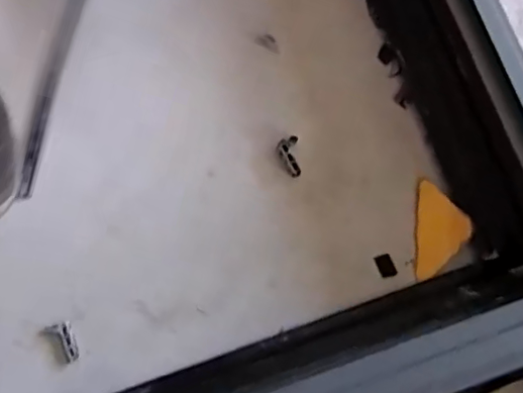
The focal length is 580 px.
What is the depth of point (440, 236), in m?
0.429
